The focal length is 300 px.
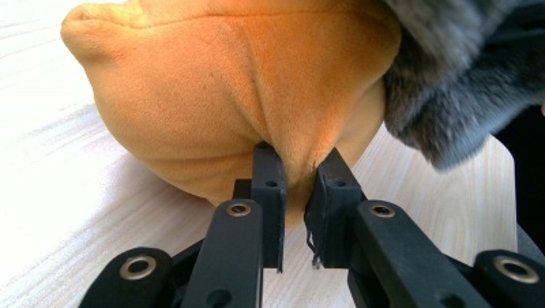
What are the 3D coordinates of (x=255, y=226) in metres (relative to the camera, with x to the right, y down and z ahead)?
(-0.004, 0.016, 0.065)

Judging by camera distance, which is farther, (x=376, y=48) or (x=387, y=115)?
(x=387, y=115)

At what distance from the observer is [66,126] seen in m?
0.160

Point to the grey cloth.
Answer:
(469, 62)

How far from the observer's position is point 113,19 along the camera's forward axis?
3.27 inches

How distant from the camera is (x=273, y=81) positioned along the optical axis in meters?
0.083

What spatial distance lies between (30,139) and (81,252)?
68 millimetres

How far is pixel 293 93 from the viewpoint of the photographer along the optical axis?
0.275 feet

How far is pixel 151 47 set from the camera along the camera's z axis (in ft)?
0.298

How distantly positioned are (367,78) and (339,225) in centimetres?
4.2

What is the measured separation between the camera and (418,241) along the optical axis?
6.1 cm

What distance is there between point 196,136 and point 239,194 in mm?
23

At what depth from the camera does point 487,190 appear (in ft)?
0.942

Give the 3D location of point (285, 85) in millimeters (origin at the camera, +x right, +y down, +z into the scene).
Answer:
(4, -19, 83)

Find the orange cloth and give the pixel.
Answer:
(237, 74)

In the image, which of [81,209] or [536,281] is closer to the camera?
[536,281]

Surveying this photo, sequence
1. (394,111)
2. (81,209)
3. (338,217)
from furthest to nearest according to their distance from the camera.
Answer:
1. (81,209)
2. (394,111)
3. (338,217)

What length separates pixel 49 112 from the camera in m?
0.161

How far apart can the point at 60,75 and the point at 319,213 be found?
0.605ft
